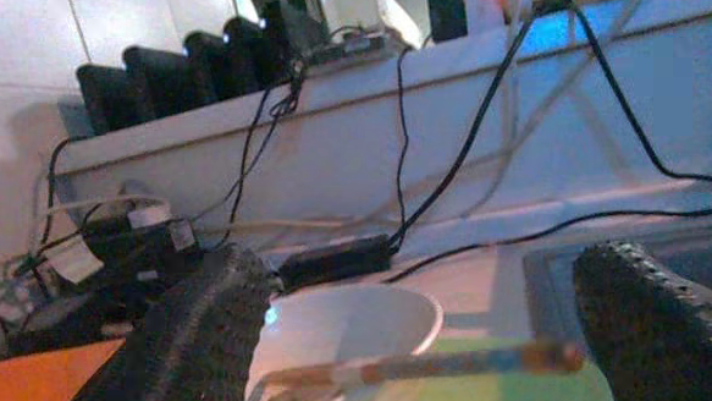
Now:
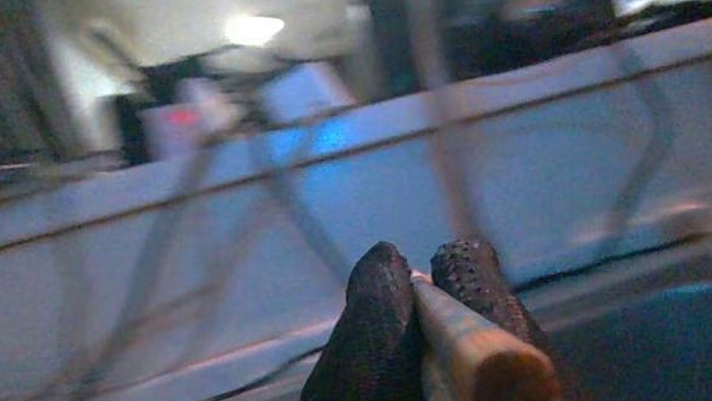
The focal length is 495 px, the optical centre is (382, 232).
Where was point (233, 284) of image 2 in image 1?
[527, 148]
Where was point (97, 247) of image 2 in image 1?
[422, 106]
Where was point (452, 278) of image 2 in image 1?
on the gripper
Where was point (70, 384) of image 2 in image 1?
[389, 214]
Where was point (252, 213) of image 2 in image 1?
[556, 84]
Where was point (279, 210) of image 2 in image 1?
[581, 84]
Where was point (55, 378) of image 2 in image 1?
[380, 208]
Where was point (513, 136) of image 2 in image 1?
out of view
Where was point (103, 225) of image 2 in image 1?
[429, 88]
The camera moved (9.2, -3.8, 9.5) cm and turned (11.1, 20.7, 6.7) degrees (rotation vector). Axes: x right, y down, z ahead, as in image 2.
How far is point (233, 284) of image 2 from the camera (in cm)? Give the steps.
Same point in image 1: (527, 148)
Lens distortion: small
With the camera's turn undone = (527, 148) rotated by (-11.1, -20.7, -6.7) degrees = (339, 241)
Parallax in x = 339 - 233 = 106 px
Pixels from centre = 339 - 382 = -43 px
Depth = (focal length × move right - pixels from centre × move ahead) / parallax = (495 × 9.2 - (-43) × 9.5) / 106 = (4554 - (-408.5)) / 106 = 4962.5 / 106 = 46.8 cm
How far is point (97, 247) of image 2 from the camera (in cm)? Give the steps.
Same point in image 1: (422, 106)
Lens distortion: small
With the camera's turn undone = (422, 106) rotated by (-11.1, -20.7, -6.7) degrees = (231, 209)
Parallax in x = 231 - 97 = 134 px
Pixels from centre = 231 - 382 = -151 px
Depth = (focal length × move right - pixels from centre × move ahead) / parallax = (495 × 9.2 - (-151) × 9.5) / 134 = (4554 - (-1434.5)) / 134 = 5988.5 / 134 = 44.7 cm
